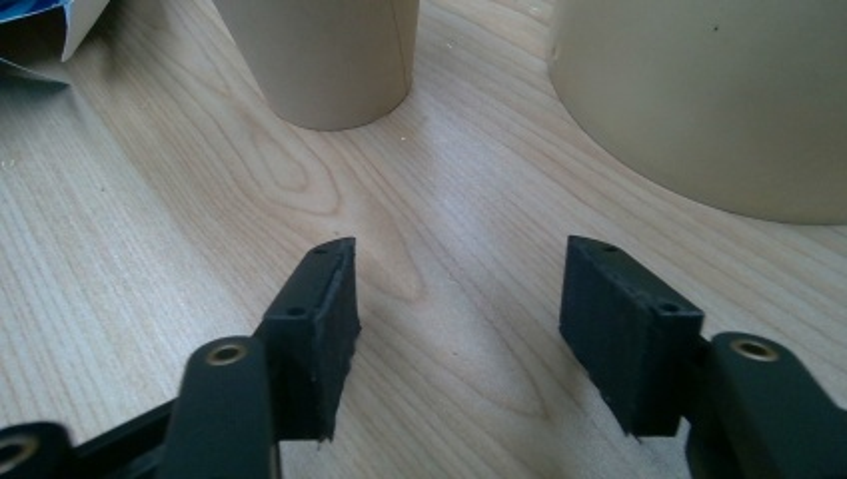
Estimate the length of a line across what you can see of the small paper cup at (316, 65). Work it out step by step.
Real span: about 5.0 cm
Edge pixels: (248, 65), (412, 65)
Span in the image = 412 - 248 = 164 px
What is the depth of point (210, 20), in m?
0.176
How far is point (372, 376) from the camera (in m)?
0.101
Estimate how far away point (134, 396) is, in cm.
9.9
